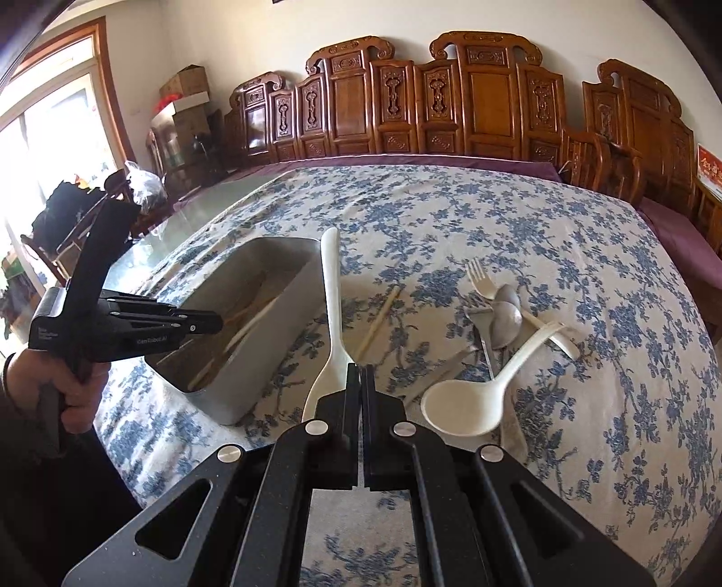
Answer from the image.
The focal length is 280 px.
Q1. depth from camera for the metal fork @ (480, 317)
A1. About 23.1 cm

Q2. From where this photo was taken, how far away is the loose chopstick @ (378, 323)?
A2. About 26.5 cm

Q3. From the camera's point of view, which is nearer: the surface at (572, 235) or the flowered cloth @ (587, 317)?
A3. The flowered cloth @ (587, 317)

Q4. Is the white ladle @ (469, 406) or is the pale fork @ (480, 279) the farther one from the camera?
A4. The pale fork

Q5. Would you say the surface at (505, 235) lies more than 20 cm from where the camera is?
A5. Yes

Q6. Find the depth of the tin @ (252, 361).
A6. About 20.9 cm

